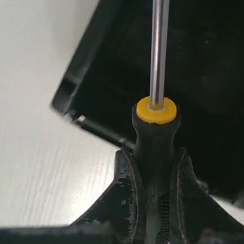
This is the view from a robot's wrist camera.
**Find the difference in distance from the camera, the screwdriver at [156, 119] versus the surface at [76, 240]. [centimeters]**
8.3 cm

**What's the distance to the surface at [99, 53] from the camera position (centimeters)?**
17.4 cm

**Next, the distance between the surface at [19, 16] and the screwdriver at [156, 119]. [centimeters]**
16.8 cm

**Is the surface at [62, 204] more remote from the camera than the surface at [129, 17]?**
Yes

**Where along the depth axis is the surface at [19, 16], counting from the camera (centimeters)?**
24.5 cm

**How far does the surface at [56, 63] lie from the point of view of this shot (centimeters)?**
25.7 cm

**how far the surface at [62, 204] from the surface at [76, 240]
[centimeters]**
30.9 cm

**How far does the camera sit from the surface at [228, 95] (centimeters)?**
23.5 cm

